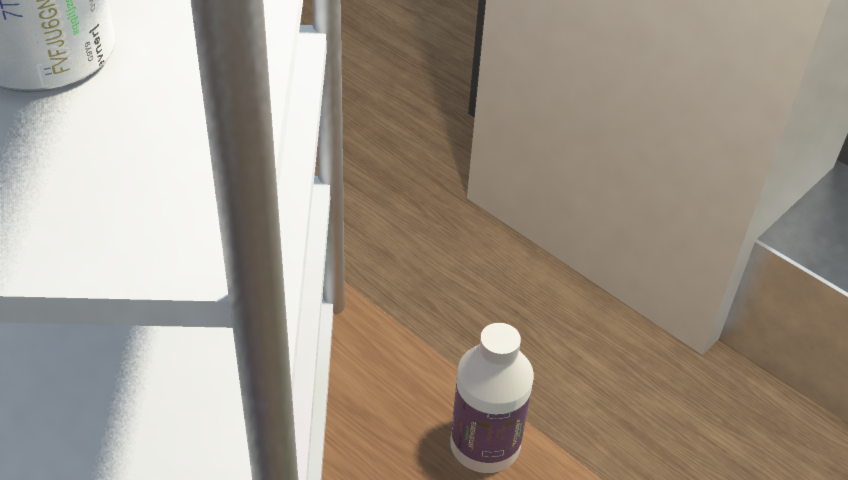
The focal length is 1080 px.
What's the distance between the bottle near [491, 401] and pixel [524, 347]?
[A] 1.28 m
[B] 2.40 m
[C] 4.49 m
[D] 8.39 m
A
Hey, which is nearer the camera, pixel [635, 126] or the bottle near [491, 401]?
[A] pixel [635, 126]
[B] the bottle near [491, 401]
B
Work out how far pixel [529, 384] is from the camera's viewpoint.
[A] 1.70 m
[B] 0.83 m
B
Guess how far pixel [14, 118] is from the lens.
[A] 0.47 m
[B] 0.71 m
[C] 1.07 m
A
How far would I have to move to get from pixel [19, 332] to pixel [529, 384] in a straight line?
[A] 1.41 m
[B] 0.40 m
[C] 0.92 m
[D] 0.60 m
B
Camera distance of pixel [19, 332]?
[A] 0.36 m
[B] 0.57 m
B
closer to camera: pixel [431, 73] or pixel [819, 436]?
[A] pixel [819, 436]
[B] pixel [431, 73]
A
Distance of pixel [524, 347] from the lens?
[A] 2.09 m
[B] 4.26 m
[C] 1.02 m
[D] 0.50 m
A
